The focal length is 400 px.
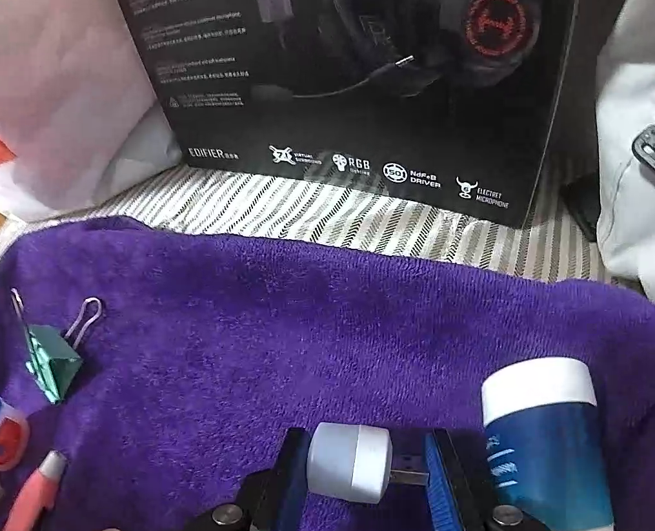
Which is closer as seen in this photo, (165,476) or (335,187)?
(165,476)

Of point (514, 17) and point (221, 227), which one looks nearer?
point (514, 17)

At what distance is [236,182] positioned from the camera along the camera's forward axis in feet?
0.767

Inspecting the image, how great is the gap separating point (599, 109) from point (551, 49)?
0.123 ft

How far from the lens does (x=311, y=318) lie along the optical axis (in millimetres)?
144

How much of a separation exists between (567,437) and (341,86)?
0.156m

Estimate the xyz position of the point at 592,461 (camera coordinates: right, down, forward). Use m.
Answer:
(0.068, 0.048, 0.076)

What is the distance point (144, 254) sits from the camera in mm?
158

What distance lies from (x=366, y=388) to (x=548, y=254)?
108 millimetres

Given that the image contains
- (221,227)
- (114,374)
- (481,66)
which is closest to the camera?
(481,66)

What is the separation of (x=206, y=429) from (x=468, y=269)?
0.354 feet

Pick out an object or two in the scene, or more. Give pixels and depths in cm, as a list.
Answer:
- small white USB plug (350, 463): 9.7 cm
- towel (295, 339): 14.7 cm

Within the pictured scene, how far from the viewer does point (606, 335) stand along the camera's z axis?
97mm

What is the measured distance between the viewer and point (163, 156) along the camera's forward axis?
0.247 meters

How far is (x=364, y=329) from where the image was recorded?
0.449 ft

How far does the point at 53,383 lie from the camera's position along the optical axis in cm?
14.6

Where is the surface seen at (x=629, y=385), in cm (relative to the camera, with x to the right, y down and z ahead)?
(8.9, 3.1, 8.8)

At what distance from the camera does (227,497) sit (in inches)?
4.55
